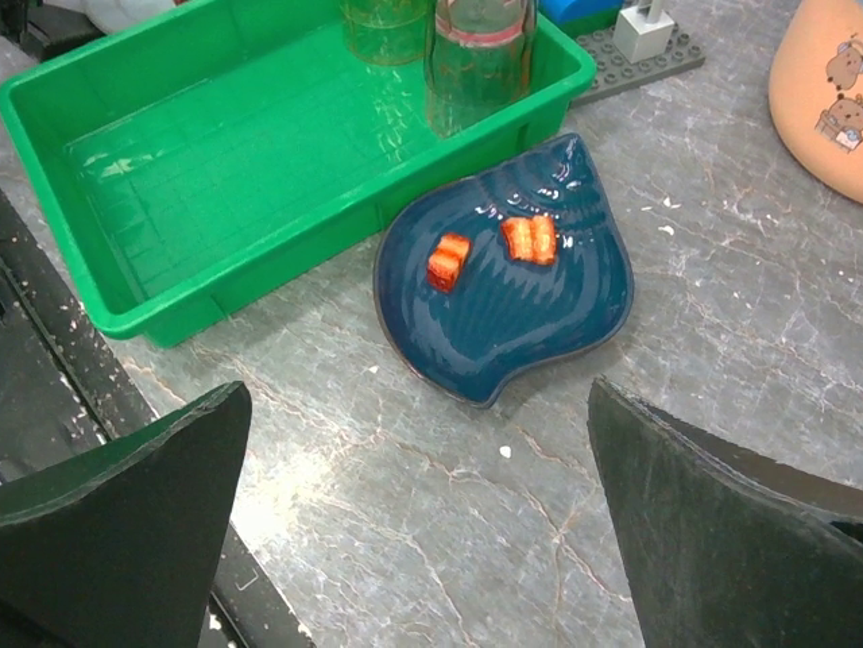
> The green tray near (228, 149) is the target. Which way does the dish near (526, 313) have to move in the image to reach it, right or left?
left
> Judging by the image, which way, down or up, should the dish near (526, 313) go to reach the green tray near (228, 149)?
up
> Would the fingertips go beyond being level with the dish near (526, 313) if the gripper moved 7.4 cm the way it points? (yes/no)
no
